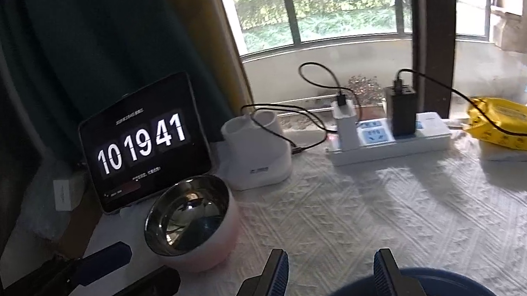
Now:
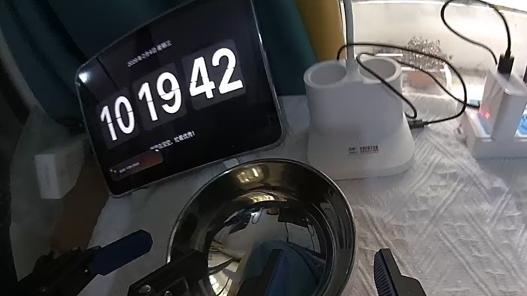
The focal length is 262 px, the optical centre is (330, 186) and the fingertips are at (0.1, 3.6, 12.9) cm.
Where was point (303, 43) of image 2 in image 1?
[220, 100]
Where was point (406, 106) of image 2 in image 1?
[284, 140]
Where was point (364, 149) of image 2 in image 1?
[260, 170]
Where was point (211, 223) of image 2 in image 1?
[166, 213]
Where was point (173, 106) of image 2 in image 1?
[146, 151]
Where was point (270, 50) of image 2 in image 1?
[203, 112]
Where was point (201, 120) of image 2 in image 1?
[164, 159]
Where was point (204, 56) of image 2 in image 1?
[164, 118]
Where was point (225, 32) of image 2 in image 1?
[176, 103]
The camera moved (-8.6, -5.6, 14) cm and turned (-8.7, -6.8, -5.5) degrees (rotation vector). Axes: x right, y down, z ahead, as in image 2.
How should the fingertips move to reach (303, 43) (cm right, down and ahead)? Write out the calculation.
Match in image 1: (220, 100)
Lens distortion: too large to triangulate
Estimated depth ≈ 24.0 cm
Right of the camera ≈ -2.8 cm
Down from the camera ≈ -14.9 cm
From the fingertips = (right, down, depth) − fingertips = (-2.8, -14.9, 24.0) − (0.1, 3.6, 12.9) = (-2.9, -18.5, 11.1) cm
Would the fingertips close on that exact spot? no
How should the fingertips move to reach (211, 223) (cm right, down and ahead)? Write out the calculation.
Match in image 1: (166, 213)
Lens distortion: significant, but it mostly cancels in the depth
With the camera's turn undone = (166, 213) rotated by (8.7, 6.8, 5.5) degrees = (207, 159)
Disparity in y = 159 − 223 = -64 px
Pixels from centre = 159 − 186 = -27 px
Depth = (focal length × move down − pixels from centre × move ahead) / disparity = (262 × (-5.6) − (-27) × 14) / (-64) = (-1467.2 − (-378)) / (-64) = -1089.2 / (-64) = 17.0 cm
Right of the camera ≈ -8.4 cm
Down from the camera ≈ 2.6 cm
From the fingertips = (right, down, depth) − fingertips = (-8.4, 2.6, 17.0) − (0.1, 3.6, 12.9) = (-8.5, -1.0, 4.1) cm
Would the fingertips close on that exact spot? no
